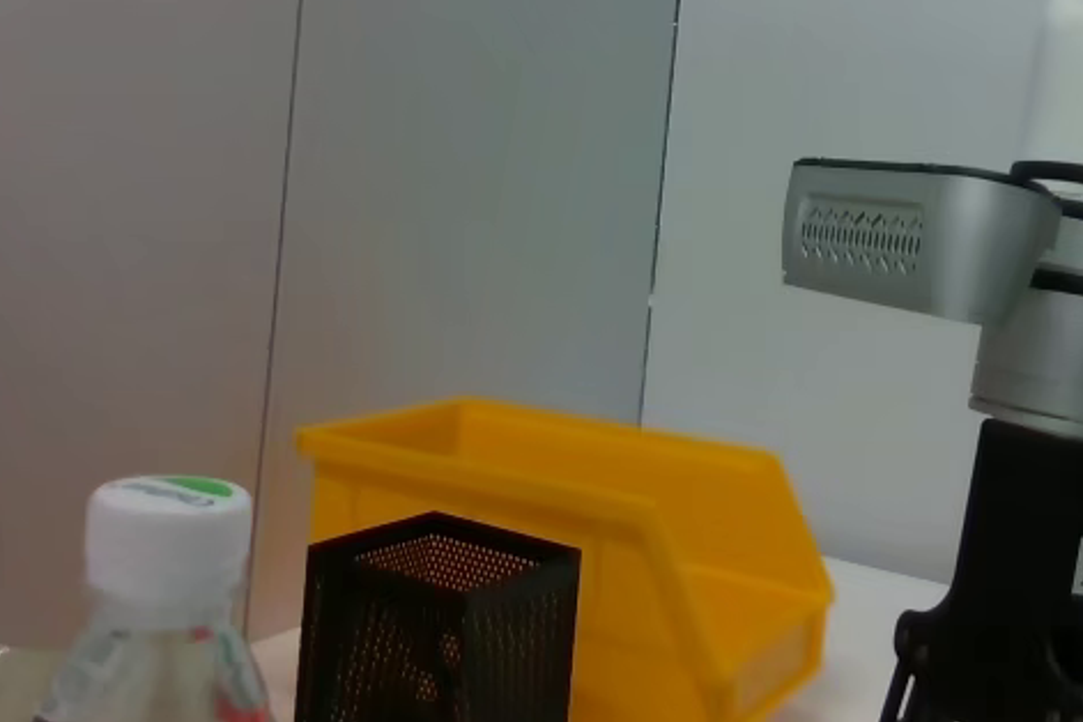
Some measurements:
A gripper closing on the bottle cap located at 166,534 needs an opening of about 1.2 inches.
